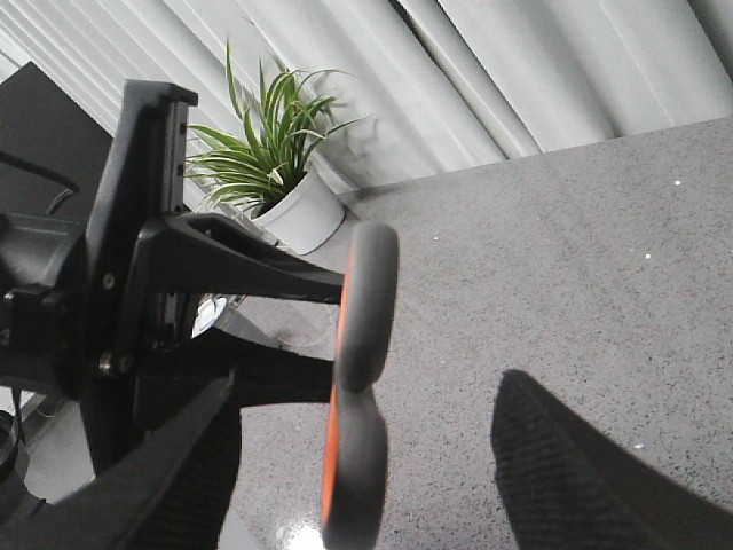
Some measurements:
<question>Point (635, 299) to point (696, 397), how far (cm)? Roughly is fine. Number only.</question>
<answer>12</answer>
<question>distance from camera to point (403, 166) (cm)? Roughly is fine. Number only.</question>
<answer>110</answer>
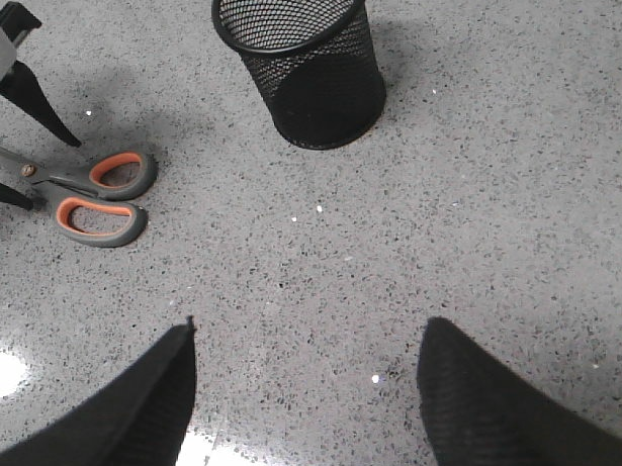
<question>Point (379, 168) to point (537, 336), how far (cm)? Roughly is fine. Number only.</question>
<answer>13</answer>
<question>distance from camera to point (379, 168) (cm)? Roughly is fine. Number only.</question>
<answer>32</answer>
